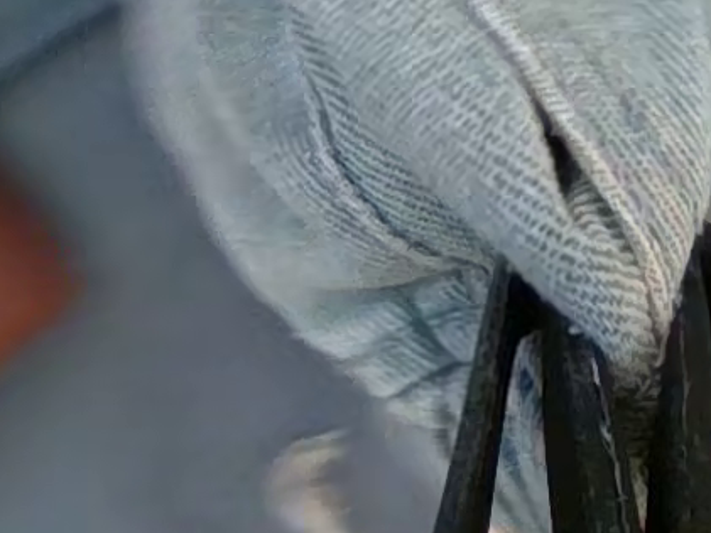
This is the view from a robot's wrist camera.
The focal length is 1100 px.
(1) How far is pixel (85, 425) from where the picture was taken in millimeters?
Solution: about 307 mm
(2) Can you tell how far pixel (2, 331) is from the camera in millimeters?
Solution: about 274 mm
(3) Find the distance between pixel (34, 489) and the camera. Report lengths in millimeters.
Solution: about 306 mm
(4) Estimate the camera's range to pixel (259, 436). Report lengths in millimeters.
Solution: about 314 mm
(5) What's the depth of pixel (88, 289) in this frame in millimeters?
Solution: about 301 mm
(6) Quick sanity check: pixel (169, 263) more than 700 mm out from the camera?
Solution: no
